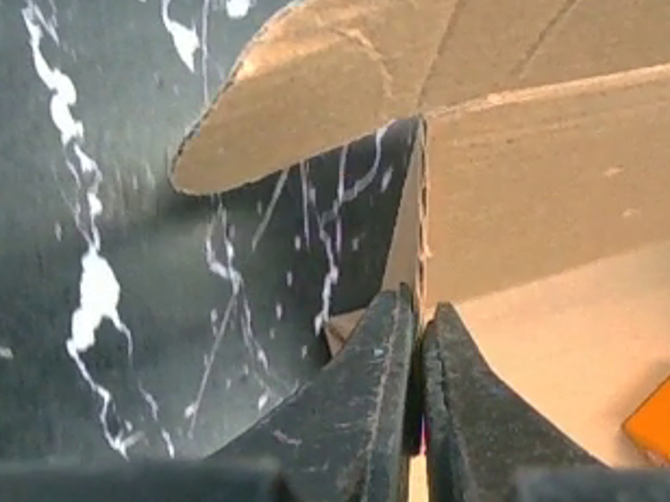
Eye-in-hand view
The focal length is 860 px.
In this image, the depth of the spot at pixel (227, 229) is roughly twenty-six centimetres.
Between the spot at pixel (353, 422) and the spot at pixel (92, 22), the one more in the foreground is the spot at pixel (353, 422).
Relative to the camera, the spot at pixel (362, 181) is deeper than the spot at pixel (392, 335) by fifteen centimetres.
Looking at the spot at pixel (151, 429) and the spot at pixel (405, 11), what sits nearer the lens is the spot at pixel (405, 11).
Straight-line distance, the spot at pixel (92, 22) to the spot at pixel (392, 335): seventeen centimetres.
